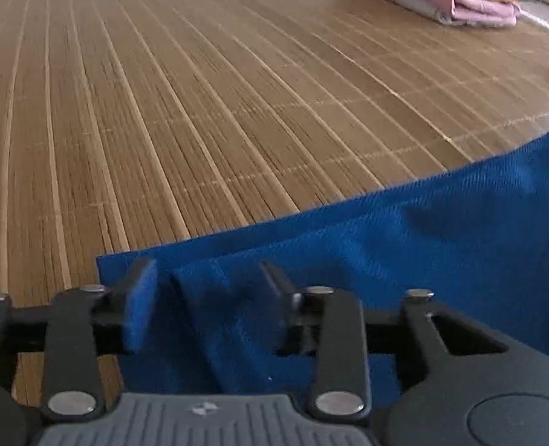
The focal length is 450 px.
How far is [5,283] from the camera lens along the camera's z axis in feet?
0.571

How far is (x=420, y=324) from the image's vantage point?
9.1 centimetres

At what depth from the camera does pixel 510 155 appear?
10.46 inches

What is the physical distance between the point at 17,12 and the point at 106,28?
15.8 cm

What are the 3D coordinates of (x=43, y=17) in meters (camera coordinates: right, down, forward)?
(-0.261, -0.232, 0.430)

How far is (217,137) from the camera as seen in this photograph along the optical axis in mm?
272

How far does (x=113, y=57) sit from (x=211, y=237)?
9.34 inches

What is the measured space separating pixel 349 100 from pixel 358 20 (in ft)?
0.681

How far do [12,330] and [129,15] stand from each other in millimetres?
449

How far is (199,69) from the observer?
0.342 metres

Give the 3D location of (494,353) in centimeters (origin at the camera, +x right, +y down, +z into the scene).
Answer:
(4.4, 2.6, 7.9)

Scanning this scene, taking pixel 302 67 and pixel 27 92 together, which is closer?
pixel 27 92

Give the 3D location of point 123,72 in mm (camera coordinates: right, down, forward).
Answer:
(-117, -117, 327)

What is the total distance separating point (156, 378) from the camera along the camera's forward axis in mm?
150

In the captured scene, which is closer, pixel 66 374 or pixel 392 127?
pixel 66 374

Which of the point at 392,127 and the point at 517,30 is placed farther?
the point at 517,30

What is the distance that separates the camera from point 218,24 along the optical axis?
43.4cm

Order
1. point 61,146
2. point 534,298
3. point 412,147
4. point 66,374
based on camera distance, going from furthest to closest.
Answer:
point 412,147
point 61,146
point 534,298
point 66,374

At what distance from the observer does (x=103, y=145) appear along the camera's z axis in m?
0.254

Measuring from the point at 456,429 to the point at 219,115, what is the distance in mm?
264

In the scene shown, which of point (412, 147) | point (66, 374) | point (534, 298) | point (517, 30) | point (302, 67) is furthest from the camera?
point (517, 30)

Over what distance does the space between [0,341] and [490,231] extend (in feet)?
0.743

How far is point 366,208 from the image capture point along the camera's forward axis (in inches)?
8.76
